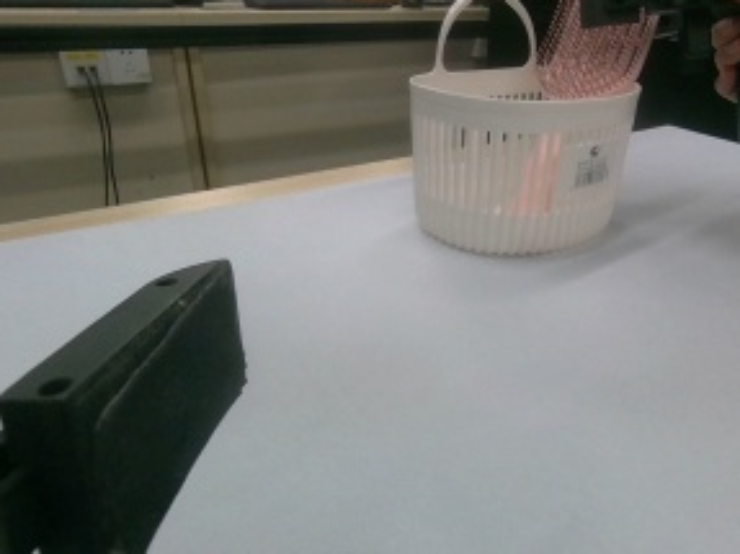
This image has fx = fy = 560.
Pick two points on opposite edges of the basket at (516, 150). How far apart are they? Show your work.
True size ≈ 13.9 cm
Edge pixels: (411, 104), (625, 149)
Apparent size = √((625 − 411)² + (149 − 104)²) = 219 px
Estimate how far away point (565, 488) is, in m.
0.199
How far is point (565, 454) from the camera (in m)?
0.213
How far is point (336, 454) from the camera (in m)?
0.209
